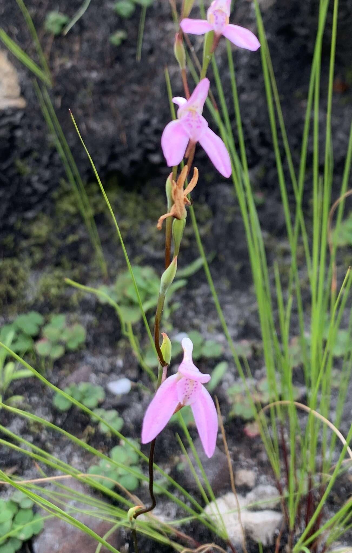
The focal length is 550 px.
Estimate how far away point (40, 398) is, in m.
0.168
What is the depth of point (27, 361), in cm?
17.6
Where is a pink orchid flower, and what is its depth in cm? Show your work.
Position in the image: (180, 397)
Opposite edges: (188, 338), (208, 456)
Size in pixels = sqrt((208 - 188)^2 + (456 - 338)^2) = 120 px
True size: about 1.9 cm
Distance from the camera = focal length * true size / size in pixels = 550 * 1.9 / 120 = 8.7 cm
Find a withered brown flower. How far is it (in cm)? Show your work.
Position in the image: (180, 196)
Opposite edges: (159, 230), (195, 167)
Size in pixels = sqrt((195 - 159)^2 + (230 - 167)^2) = 73 px
True size: about 1.2 cm
Distance from the camera = focal length * true size / size in pixels = 550 * 1.2 / 73 = 9.0 cm
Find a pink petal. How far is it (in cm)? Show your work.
Position in the image: (206, 421)
Opposite edges: (201, 386), (210, 457)
Size in pixels = sqrt((210 - 201)^2 + (457 - 386)^2) = 72 px
True size: about 1.1 cm
Distance from the camera = focal length * true size / size in pixels = 550 * 1.1 / 72 = 8.4 cm
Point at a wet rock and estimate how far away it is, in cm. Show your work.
Position in the image: (245, 520)
Opposite edges: (207, 505), (275, 531)
Size in pixels = sqrt((275 - 207)^2 + (531 - 505)^2) = 73 px
True size: about 1.8 cm
Distance from the camera = focal length * true size / size in pixels = 550 * 1.8 / 73 = 13.6 cm
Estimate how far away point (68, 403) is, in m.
0.163
